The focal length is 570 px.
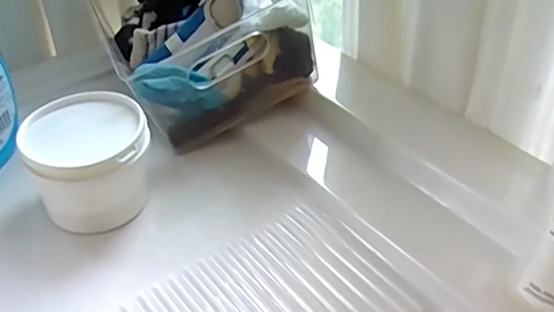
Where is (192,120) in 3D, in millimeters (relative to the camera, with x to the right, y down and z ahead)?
(-102, -43, 686)

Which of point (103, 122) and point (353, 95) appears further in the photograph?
point (353, 95)

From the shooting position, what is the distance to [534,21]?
0.544 m

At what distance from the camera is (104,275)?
2.482ft

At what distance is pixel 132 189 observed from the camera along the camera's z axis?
596 mm

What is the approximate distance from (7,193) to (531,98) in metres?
0.594

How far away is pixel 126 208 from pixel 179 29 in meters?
0.241

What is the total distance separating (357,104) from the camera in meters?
0.839

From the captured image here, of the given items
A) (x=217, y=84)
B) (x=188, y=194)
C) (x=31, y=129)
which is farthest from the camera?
(x=188, y=194)

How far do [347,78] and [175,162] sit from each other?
0.286 metres

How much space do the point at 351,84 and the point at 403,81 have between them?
0.108 metres

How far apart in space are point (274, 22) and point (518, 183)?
0.424 m

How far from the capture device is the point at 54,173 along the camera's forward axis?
0.538 m

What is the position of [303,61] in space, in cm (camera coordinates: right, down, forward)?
(3.3, -11.7, 70.5)

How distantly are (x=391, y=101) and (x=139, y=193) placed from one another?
1.204ft

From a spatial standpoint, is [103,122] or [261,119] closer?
[103,122]

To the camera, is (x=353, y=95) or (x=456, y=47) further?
(x=353, y=95)

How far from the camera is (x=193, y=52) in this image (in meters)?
0.639

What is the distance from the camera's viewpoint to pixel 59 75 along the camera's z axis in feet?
2.875

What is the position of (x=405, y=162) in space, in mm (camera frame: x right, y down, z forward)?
(184, 9, 817)

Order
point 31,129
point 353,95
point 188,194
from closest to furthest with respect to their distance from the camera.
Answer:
point 31,129 → point 188,194 → point 353,95

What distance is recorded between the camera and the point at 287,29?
66.6 cm

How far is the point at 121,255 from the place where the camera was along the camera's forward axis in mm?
757
